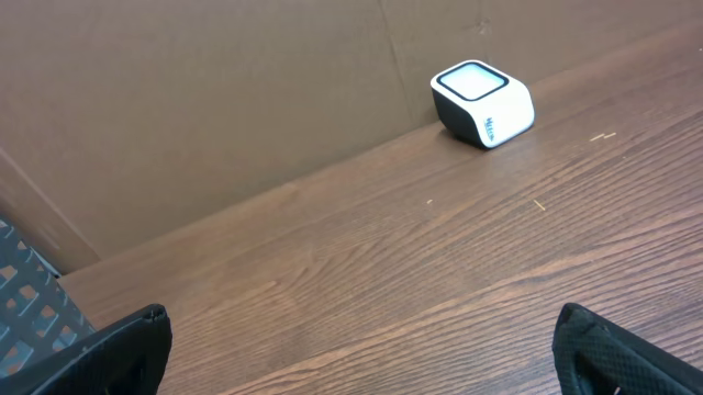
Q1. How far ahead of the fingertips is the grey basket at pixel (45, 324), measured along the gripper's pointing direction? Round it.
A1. roughly 13 cm

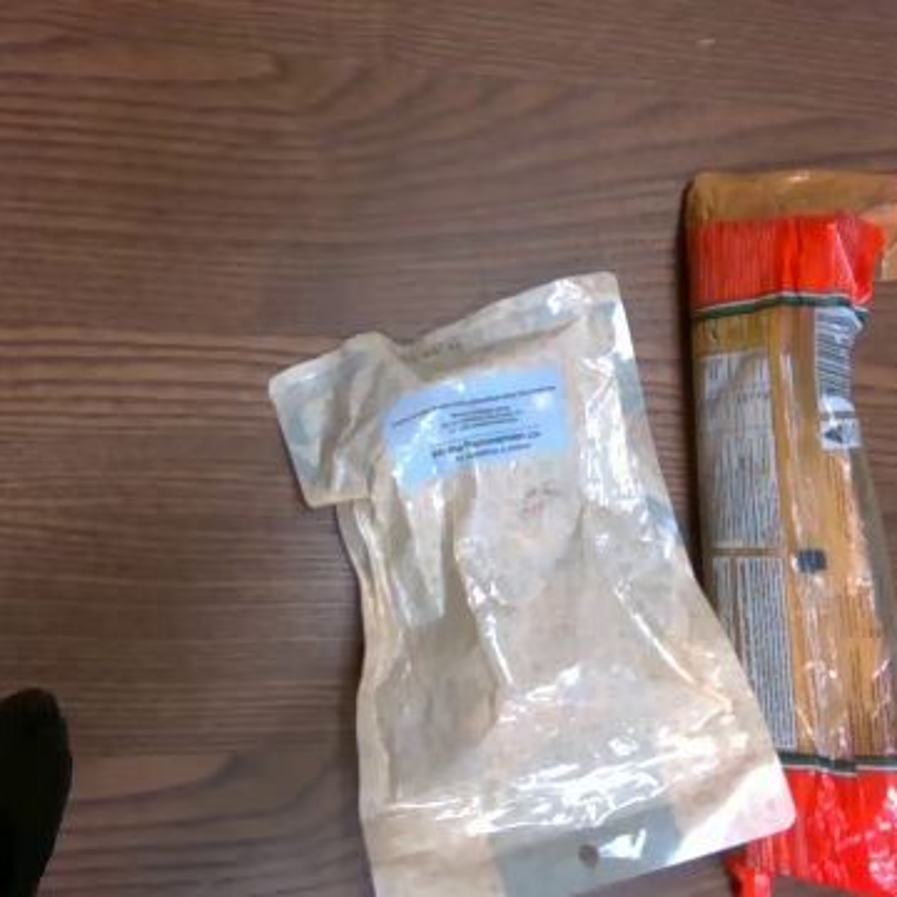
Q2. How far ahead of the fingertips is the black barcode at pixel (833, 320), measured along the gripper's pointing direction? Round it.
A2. roughly 23 cm

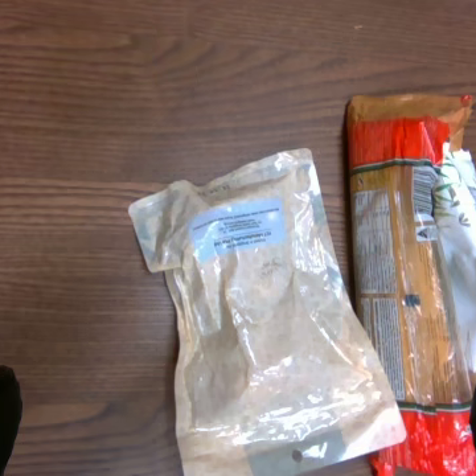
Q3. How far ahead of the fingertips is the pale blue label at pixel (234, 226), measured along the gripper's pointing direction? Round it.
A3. roughly 21 cm

